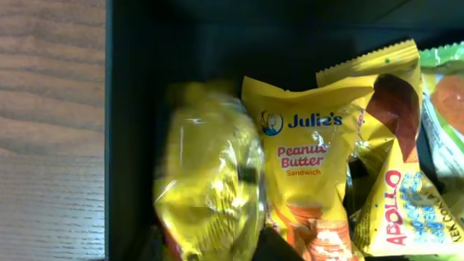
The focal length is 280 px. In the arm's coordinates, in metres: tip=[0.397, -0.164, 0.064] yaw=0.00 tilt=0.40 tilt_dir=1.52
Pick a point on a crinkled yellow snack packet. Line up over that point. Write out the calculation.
Crinkled yellow snack packet: at (210, 185)
Spot straight below the gripper: (204, 193)
Error right in the picture: about 0.002 m
Error up in the picture: about 0.017 m
Picture right, in the arm's axes = (cos(yaw), sin(yaw)) = (cos(0.00), sin(0.00)) = (1.000, 0.000)
Picture up, in the arm's axes = (-sin(yaw), cos(yaw)) = (0.000, 1.000)
Move = error right * picture right + error up * picture up = 0.002 * (1.000, 0.000) + 0.017 * (0.000, 1.000) = (0.002, 0.017) m
Target = tip + move = (0.397, -0.164) + (0.002, 0.017) = (0.399, -0.147) m
Length of the move = sqrt(0.002^2 + 0.017^2) = 0.017 m
Already lined up (within 0.02 m)? 0.017 < 0.02, so yes
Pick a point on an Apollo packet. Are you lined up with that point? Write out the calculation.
Apollo packet: at (398, 203)
Spot straight below the gripper: (204, 193)
Error right in the picture: about 0.090 m
Error up in the picture: about 0.004 m
Picture right, in the arm's axes = (cos(yaw), sin(yaw)) = (cos(0.00), sin(0.00)) = (1.000, 0.000)
Picture up, in the arm's axes = (-sin(yaw), cos(yaw)) = (0.000, 1.000)
Move = error right * picture right + error up * picture up = 0.090 * (1.000, 0.000) + 0.004 * (0.000, 1.000) = (0.090, 0.004) m
Target = tip + move = (0.397, -0.164) + (0.090, 0.004) = (0.487, -0.160) m
Length of the move = sqrt(0.090^2 + 0.004^2) = 0.090 m
Lined up (within 0.02 m)? 0.090 >= 0.02, so no
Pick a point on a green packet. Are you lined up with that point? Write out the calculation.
Green packet: at (454, 109)
Spot straight below the gripper: (204, 193)
Error right in the picture: about 0.123 m
Error up in the picture: about 0.048 m
Picture right, in the arm's axes = (cos(yaw), sin(yaw)) = (cos(0.00), sin(0.00)) = (1.000, 0.000)
Picture up, in the arm's axes = (-sin(yaw), cos(yaw)) = (0.000, 1.000)
Move = error right * picture right + error up * picture up = 0.123 * (1.000, 0.000) + 0.048 * (0.000, 1.000) = (0.123, 0.048) m
Target = tip + move = (0.397, -0.164) + (0.123, 0.048) = (0.520, -0.116) m
Length of the move = sqrt(0.123^2 + 0.048^2) = 0.132 m
Lined up (within 0.02 m)? 0.132 >= 0.02, so no
